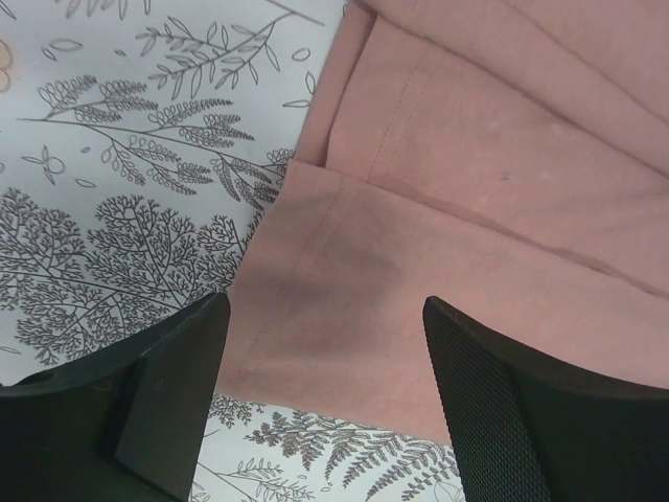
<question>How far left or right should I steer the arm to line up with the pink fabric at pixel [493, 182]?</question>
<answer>About 68 millimeters right, I think.</answer>
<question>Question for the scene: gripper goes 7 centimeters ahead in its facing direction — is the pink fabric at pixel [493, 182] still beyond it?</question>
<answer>no</answer>
